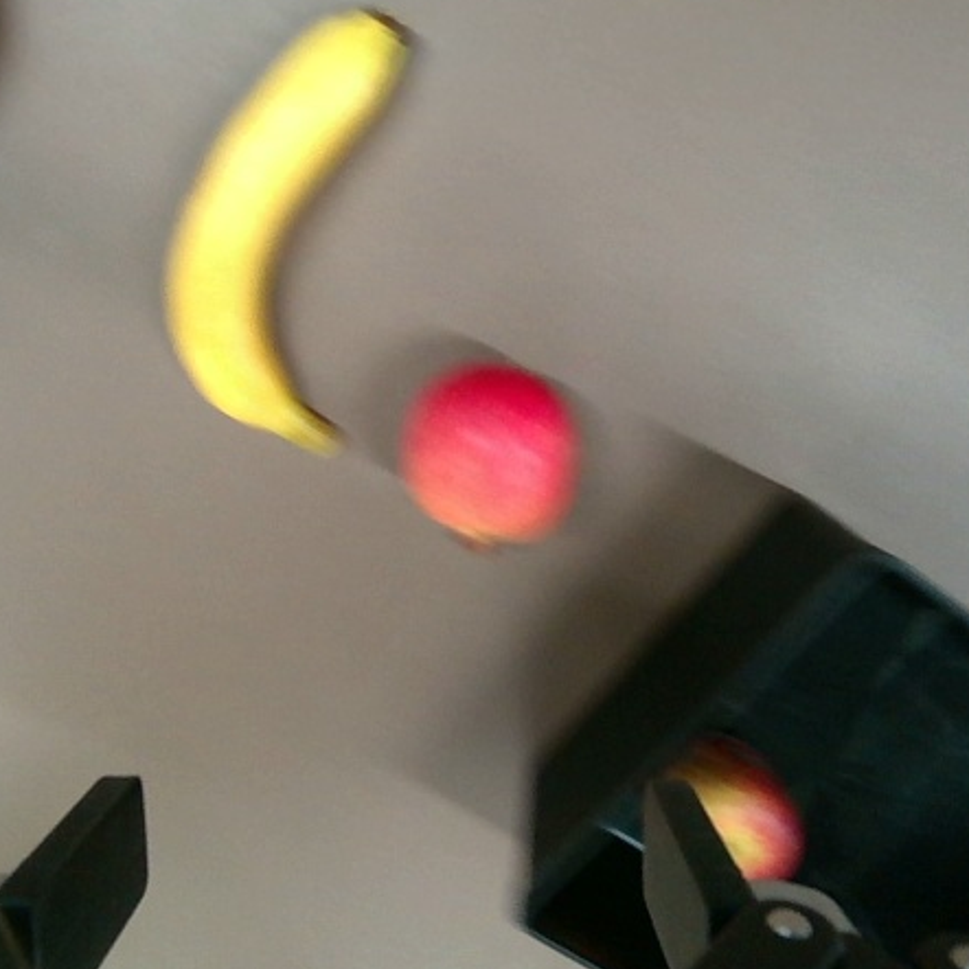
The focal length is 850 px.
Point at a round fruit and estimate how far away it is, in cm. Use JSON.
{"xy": [492, 454], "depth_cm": 35.0}
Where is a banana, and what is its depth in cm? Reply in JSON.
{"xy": [255, 233], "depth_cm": 36.0}
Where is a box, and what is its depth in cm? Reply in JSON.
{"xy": [967, 711], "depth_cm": 45.6}
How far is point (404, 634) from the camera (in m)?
0.463
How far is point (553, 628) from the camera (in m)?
0.458
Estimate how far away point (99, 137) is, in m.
0.381
